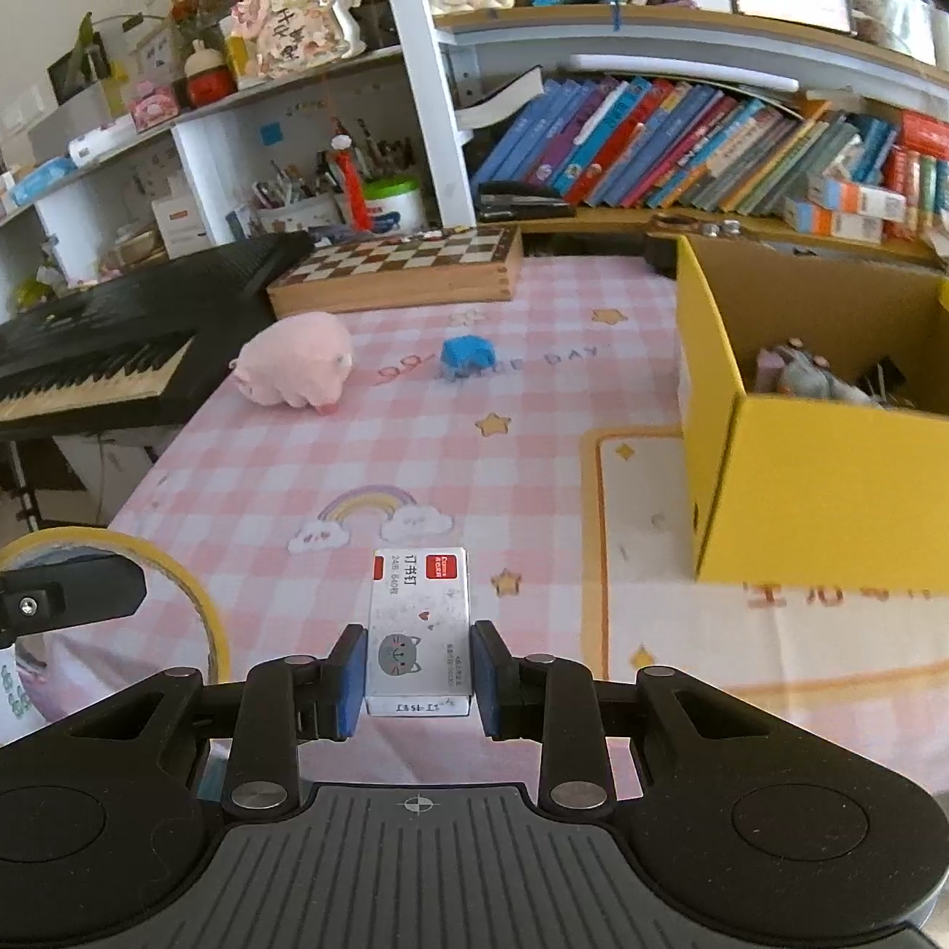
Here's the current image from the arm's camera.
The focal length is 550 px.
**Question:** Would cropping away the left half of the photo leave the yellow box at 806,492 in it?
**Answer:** yes

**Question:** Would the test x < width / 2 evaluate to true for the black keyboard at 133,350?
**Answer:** yes

